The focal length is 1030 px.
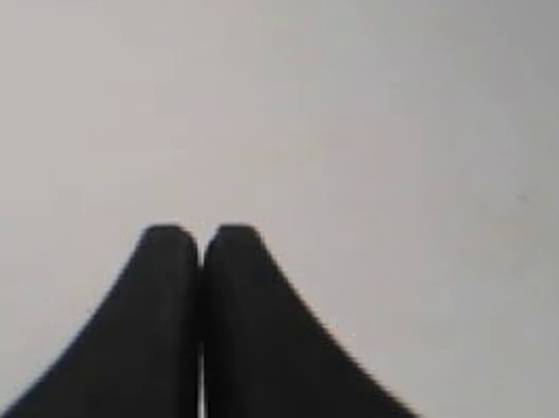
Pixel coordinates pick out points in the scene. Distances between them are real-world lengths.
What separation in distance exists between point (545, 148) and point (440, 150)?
4.2cm

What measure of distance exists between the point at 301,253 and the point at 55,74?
18.0 centimetres

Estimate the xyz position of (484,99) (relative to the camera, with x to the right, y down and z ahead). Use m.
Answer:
(0.091, -0.049, 0.472)

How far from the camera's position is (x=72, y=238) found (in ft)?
1.354

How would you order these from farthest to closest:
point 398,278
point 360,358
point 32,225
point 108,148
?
point 108,148
point 32,225
point 398,278
point 360,358

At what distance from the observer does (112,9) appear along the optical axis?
0.556m

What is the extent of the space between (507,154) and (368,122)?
6.0 centimetres

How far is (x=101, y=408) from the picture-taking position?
3.10 inches

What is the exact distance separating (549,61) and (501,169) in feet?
0.285

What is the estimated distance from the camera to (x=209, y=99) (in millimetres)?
483

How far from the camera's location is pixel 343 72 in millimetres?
495

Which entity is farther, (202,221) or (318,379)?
(202,221)

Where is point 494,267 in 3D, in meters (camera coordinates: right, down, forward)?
(0.077, 0.020, 0.392)

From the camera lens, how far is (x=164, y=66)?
1.665 ft

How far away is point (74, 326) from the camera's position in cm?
37.7

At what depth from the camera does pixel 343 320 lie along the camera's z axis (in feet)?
1.229

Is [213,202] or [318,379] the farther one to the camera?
[213,202]

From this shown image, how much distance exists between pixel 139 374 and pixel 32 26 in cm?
49.1

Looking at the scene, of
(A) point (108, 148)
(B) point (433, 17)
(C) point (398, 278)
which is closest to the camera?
(C) point (398, 278)

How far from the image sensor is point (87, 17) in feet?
1.801

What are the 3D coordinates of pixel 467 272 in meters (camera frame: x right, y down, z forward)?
(0.067, 0.022, 0.390)

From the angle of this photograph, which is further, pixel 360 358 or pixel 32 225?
pixel 32 225

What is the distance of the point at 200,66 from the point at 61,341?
18.2 centimetres
